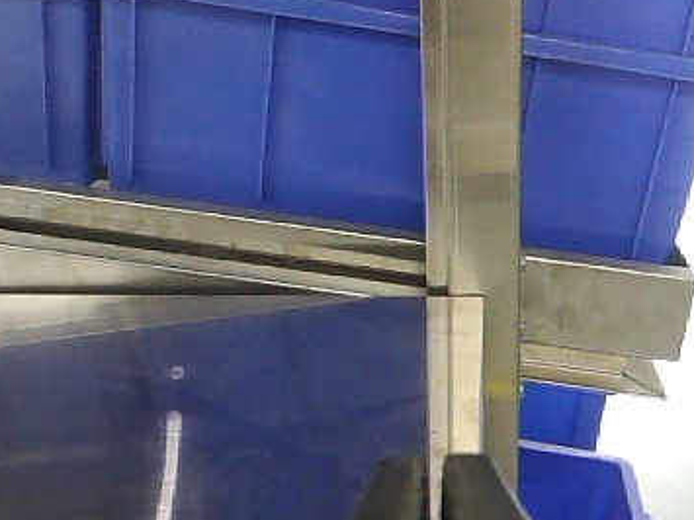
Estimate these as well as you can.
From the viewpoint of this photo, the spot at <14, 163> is eighty-one centimetres away.
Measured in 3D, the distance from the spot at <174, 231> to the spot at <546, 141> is twenty-eight centimetres.
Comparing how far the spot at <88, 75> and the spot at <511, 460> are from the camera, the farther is the spot at <88, 75>.
